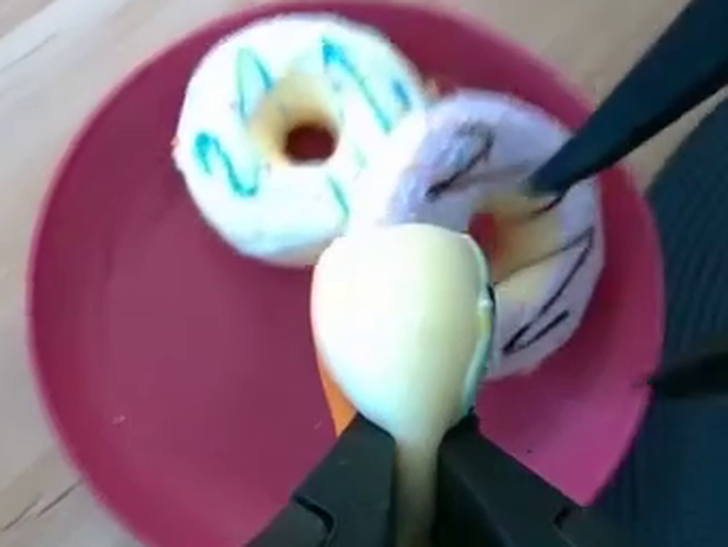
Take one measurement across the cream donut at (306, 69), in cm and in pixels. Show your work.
Physical size ≈ 8.1 cm
Edge pixels: (215, 231), (351, 24)
Size in pixels = √((351 − 215)² + (231 − 24)²) = 248 px
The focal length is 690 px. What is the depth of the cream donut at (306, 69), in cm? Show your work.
Depth = focal length × physical size / size in pixels = 690 × 8.1 / 248 = 22.5 cm
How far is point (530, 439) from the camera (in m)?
0.221
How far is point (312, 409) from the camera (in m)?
0.234
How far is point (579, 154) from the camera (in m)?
0.127
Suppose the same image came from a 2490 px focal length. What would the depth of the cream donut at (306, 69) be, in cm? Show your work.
Depth = focal length × physical size / size in pixels = 2490 × 8.1 / 248 = 81.3 cm
